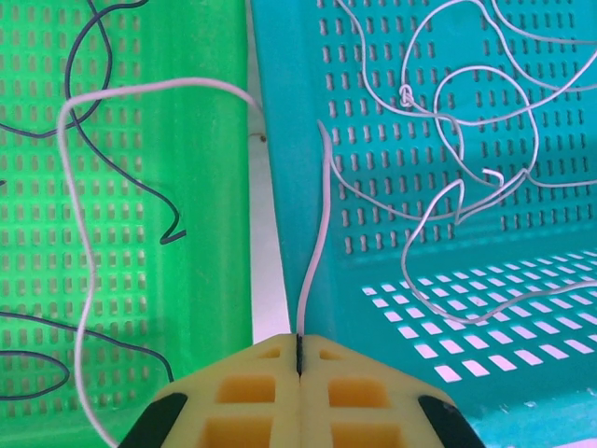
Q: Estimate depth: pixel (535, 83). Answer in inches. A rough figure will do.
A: 9 in
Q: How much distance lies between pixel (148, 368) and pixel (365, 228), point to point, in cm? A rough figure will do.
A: 13 cm
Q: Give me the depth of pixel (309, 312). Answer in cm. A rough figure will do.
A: 10 cm
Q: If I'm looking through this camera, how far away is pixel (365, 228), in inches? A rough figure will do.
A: 8 in
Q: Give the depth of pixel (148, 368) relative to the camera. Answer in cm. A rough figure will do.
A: 18 cm
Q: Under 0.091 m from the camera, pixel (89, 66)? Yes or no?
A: No
